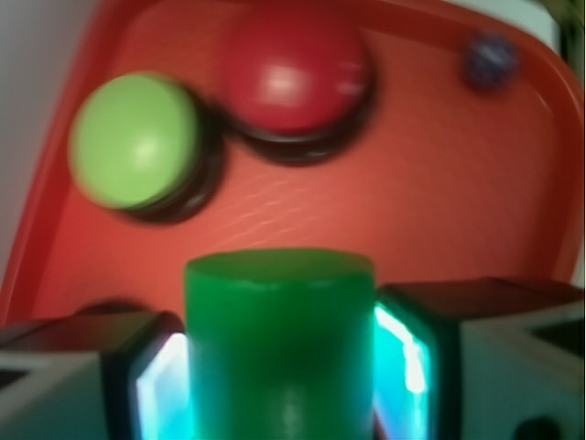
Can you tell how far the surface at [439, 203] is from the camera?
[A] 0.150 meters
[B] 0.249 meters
A
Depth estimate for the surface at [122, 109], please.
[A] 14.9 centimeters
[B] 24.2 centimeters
A
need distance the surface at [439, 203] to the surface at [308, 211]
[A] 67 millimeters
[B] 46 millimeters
A
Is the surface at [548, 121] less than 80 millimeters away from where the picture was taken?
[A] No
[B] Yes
A
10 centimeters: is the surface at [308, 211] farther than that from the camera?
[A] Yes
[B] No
A
